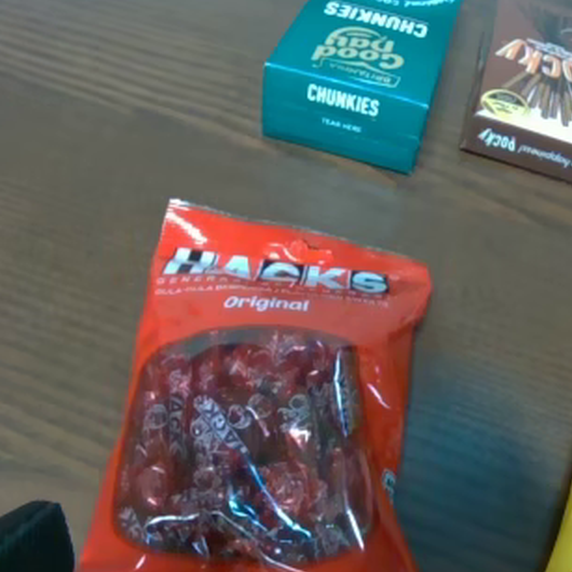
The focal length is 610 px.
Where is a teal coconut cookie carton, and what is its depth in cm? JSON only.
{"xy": [351, 71], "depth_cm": 27.8}
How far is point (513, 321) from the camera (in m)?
0.260
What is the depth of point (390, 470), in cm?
19.5
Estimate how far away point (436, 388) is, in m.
0.235
